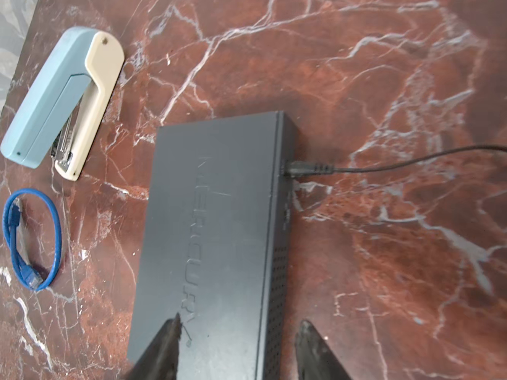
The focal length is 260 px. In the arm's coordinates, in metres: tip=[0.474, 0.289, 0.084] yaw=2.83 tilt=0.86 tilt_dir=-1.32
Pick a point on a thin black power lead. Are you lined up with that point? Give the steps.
Thin black power lead: pixel (300, 168)
Where the gripper would land if lowered straight down: (294, 299)
Offset right in the picture ≈ 0.014 m
Offset up in the picture ≈ 0.068 m
Picture right, in the arm's axes = (cos(yaw), sin(yaw)) = (cos(2.83), sin(2.83)) = (-0.952, 0.307)
Picture up, in the arm's axes = (-sin(yaw), cos(yaw)) = (-0.307, -0.952)
Move = offset right × picture right + offset up × picture up = 0.014 × (-0.952, 0.307) + 0.068 × (-0.307, -0.952) = (-0.034, -0.060) m
Goal = tip + move = (0.474, 0.289) + (-0.034, -0.060) = (0.440, 0.229) m
Length of the move = √((-0.034)² + (-0.060)²) = 0.069 m
Lined up (within 0.02 m)? 0.069 ≥ 0.02, so no
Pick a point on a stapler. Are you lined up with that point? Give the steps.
Stapler: pixel (61, 111)
Where the gripper would land if lowered straight down: (294, 299)
Offset right in the picture ≈ -0.214 m
Offset up in the picture ≈ 0.154 m
Picture right, in the arm's axes = (cos(yaw), sin(yaw)) = (cos(2.83), sin(2.83)) = (-0.952, 0.307)
Picture up, in the arm's axes = (-sin(yaw), cos(yaw)) = (-0.307, -0.952)
Move = offset right × picture right + offset up × picture up = -0.214 × (-0.952, 0.307) + 0.154 × (-0.307, -0.952) = (0.156, -0.212) m
Goal = tip + move = (0.474, 0.289) + (0.156, -0.212) = (0.630, 0.077) m
Length of the move = √(0.156² + (-0.212)²) = 0.263 m
Lined up (within 0.02 m)? 0.263 ≥ 0.02, so no
